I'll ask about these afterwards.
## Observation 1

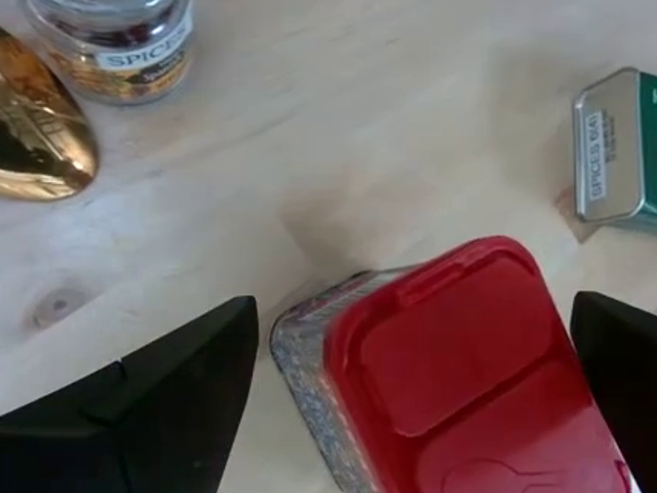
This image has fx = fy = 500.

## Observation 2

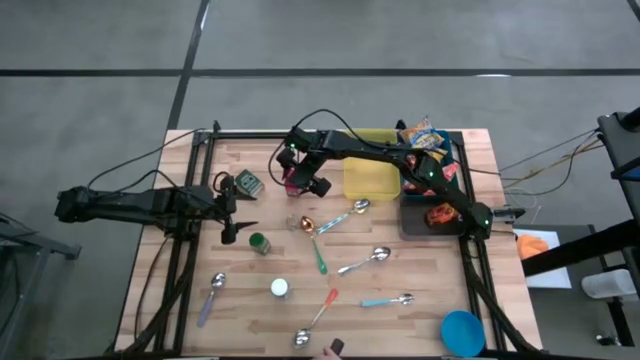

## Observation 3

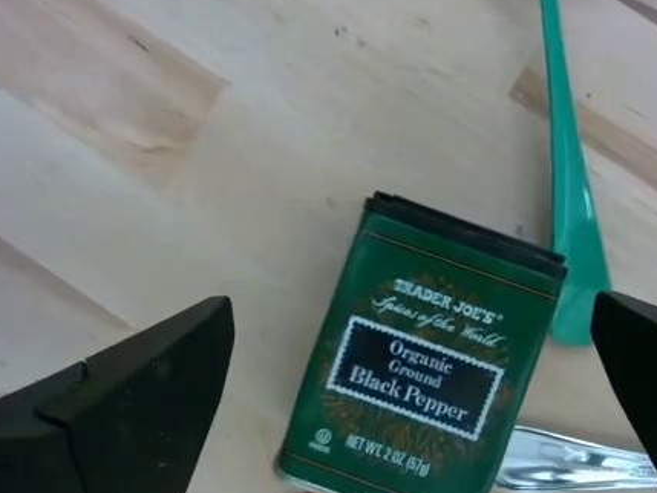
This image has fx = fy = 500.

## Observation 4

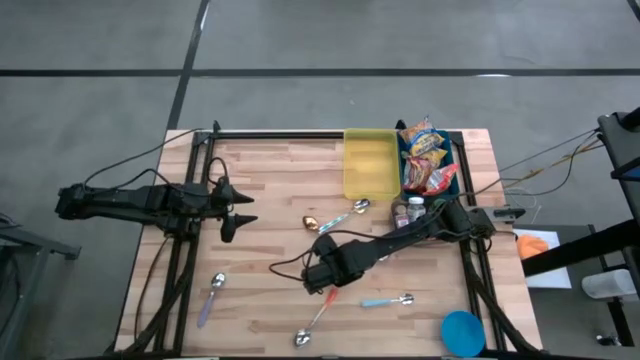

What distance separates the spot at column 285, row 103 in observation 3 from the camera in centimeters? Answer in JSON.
{"value_cm": 16.4}
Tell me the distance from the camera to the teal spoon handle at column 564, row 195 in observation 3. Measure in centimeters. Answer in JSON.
{"value_cm": 15.0}
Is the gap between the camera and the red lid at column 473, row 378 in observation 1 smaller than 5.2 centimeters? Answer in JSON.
{"value": false}
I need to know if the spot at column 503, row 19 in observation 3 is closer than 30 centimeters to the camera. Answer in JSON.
{"value": true}
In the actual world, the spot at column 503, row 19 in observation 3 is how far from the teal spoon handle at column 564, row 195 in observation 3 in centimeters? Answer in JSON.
{"value_cm": 5.9}
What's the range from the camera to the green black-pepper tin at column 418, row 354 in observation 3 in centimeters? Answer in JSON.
{"value_cm": 13.2}
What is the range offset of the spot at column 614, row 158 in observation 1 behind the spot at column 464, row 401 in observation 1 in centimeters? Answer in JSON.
{"value_cm": 9.5}
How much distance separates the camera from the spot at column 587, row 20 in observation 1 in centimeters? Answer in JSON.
{"value_cm": 21.5}
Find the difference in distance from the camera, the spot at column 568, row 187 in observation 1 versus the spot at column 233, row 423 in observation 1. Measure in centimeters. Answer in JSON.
{"value_cm": 10.3}
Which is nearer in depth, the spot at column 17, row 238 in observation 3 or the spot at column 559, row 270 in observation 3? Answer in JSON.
{"value": "spot at column 559, row 270 in observation 3"}
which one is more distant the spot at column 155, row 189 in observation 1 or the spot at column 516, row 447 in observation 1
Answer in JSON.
{"value": "spot at column 155, row 189 in observation 1"}
